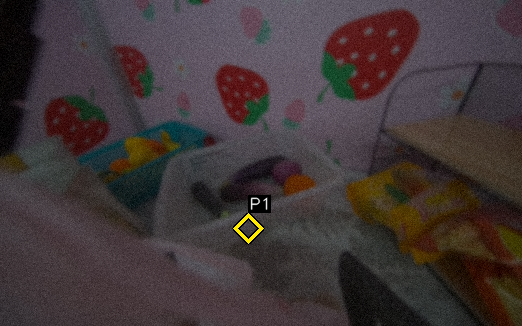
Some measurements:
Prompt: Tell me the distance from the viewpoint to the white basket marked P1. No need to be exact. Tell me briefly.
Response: 338 mm.

